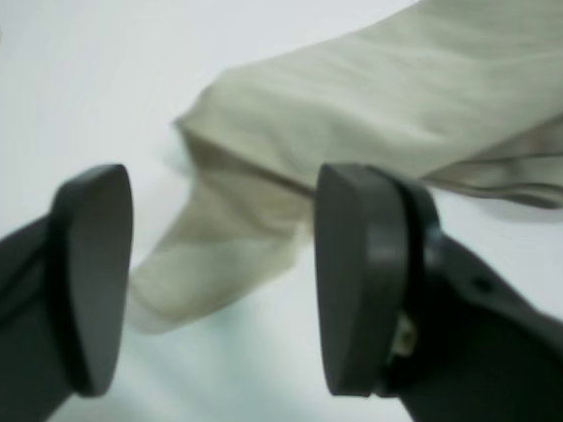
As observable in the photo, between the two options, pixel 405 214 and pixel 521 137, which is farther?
pixel 521 137

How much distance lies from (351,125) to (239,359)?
0.109 meters

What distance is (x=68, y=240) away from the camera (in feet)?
0.290

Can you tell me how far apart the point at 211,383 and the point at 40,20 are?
33.2cm

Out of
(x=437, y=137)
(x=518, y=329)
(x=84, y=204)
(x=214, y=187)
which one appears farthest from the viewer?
(x=214, y=187)

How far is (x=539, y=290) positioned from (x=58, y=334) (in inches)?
6.65

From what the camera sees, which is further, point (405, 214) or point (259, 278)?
point (259, 278)

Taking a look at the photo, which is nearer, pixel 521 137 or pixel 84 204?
pixel 84 204

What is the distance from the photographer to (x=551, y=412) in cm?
6.6

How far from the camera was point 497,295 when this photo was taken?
0.083m

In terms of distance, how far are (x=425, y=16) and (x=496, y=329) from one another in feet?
0.678

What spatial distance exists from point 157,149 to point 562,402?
26.7cm

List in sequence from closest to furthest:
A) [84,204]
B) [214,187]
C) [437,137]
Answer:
1. [84,204]
2. [437,137]
3. [214,187]

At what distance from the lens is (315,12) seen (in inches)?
11.73

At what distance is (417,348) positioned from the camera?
3.80 inches

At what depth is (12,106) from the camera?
38.2 cm

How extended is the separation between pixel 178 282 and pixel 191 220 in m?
0.033

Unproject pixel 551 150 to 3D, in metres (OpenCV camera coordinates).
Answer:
(0.100, -0.022, 0.212)

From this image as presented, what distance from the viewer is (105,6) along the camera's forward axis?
1.266ft

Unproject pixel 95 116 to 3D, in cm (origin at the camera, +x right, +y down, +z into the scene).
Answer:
(-11.9, -6.0, 33.8)

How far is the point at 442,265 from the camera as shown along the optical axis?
91 millimetres

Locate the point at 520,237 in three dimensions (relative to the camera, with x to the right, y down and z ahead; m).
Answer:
(0.088, 0.010, 0.208)

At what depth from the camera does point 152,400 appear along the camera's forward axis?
0.782 ft
